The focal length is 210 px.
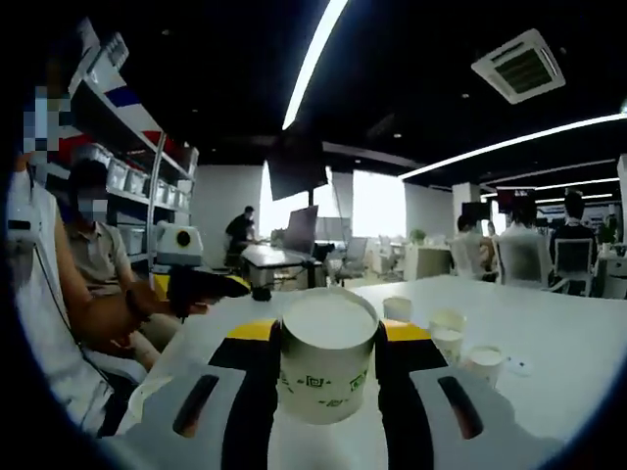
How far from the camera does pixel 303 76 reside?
1.81 meters

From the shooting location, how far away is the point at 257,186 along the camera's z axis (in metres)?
4.81

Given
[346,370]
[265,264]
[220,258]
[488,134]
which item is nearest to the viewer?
[346,370]

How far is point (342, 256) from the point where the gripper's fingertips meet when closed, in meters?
3.00

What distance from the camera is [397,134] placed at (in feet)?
12.43

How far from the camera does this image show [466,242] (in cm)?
177.4

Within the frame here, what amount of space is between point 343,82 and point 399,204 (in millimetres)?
3992

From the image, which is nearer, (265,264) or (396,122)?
(265,264)

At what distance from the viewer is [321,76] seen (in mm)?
2290

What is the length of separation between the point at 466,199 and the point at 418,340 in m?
6.45

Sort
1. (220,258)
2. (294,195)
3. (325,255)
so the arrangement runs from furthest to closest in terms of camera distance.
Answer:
(220,258) > (325,255) > (294,195)

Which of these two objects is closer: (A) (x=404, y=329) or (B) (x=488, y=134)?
(A) (x=404, y=329)

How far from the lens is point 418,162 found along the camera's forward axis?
470.3cm

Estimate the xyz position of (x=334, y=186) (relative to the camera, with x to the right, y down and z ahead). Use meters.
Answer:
(0.238, -1.051, 5.085)

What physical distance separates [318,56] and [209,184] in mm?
4100

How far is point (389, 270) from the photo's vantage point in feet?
14.65

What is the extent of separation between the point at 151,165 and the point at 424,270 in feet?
15.59

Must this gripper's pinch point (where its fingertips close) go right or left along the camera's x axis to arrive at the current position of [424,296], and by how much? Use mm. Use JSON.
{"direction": "right", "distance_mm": 371}

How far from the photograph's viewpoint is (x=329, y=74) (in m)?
2.24

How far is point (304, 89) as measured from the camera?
2.05 m

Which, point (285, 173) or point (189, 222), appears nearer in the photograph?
point (285, 173)

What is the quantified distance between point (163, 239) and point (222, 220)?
4744 millimetres

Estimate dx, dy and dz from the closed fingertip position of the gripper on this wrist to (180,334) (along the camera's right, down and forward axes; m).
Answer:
(-0.340, 0.186, 0.213)

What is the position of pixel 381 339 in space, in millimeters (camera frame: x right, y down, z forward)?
(29, 57, 93)

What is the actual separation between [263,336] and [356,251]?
3.16m

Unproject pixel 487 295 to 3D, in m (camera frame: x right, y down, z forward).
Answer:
(0.629, 0.258, 0.591)

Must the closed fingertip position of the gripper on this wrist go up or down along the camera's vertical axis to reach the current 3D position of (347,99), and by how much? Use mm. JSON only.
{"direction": "up", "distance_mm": 2095}
